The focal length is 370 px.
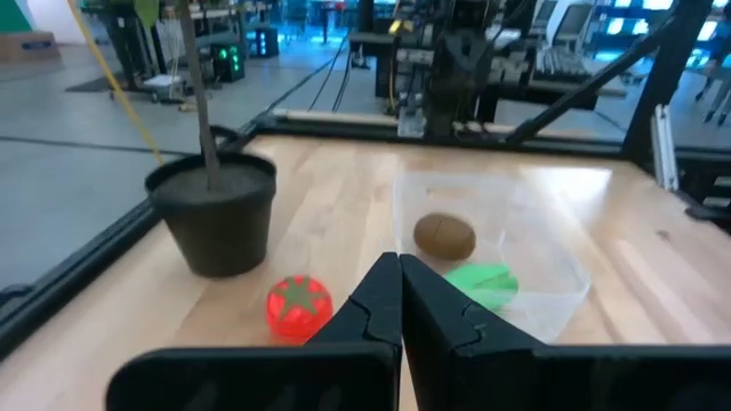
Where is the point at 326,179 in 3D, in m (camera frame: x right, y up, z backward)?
(-0.066, 0.046, -0.577)

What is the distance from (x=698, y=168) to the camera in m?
0.68

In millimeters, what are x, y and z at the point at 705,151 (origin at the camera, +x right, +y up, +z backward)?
(651, 112, -707)

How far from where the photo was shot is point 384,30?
1.12 meters

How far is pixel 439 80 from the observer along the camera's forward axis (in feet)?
1.55

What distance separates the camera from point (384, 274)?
9.0cm

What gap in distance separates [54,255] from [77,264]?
1799 millimetres

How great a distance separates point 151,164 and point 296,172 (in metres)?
2.46

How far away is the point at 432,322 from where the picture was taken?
70 millimetres

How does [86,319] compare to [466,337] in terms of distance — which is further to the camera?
[86,319]

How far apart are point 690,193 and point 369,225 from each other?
0.66m

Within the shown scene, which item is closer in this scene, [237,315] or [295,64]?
[237,315]

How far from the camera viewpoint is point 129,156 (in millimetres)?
2682

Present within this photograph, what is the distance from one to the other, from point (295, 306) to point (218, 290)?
11.1 centimetres

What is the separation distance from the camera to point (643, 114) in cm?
65.6

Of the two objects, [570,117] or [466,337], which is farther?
[570,117]

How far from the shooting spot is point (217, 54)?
4.66 meters

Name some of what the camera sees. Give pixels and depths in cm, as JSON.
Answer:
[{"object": "tomato", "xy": [299, 307], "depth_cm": 28.8}]
